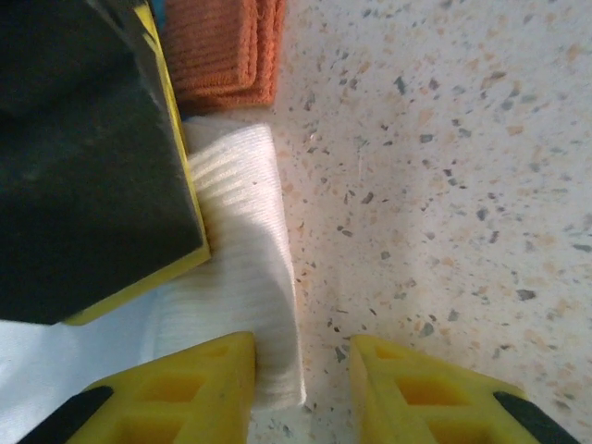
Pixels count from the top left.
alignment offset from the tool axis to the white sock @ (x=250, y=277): 14 mm left, 13 mm up
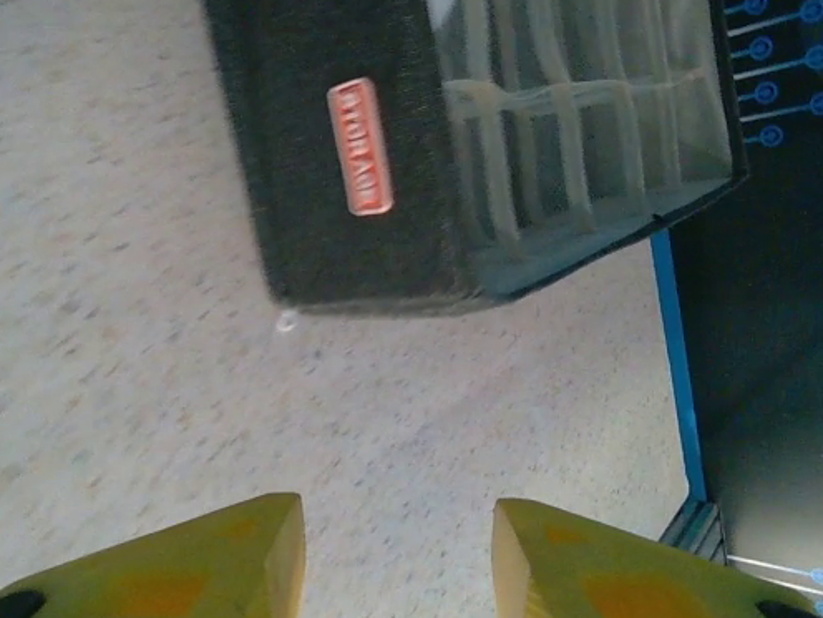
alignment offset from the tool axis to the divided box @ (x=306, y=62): 34 mm left, 41 mm up
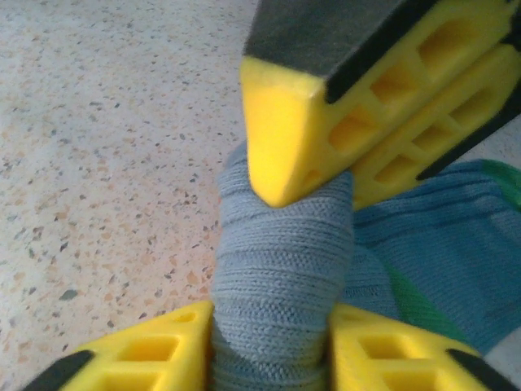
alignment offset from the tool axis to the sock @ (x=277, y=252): 2 mm right, 27 mm up
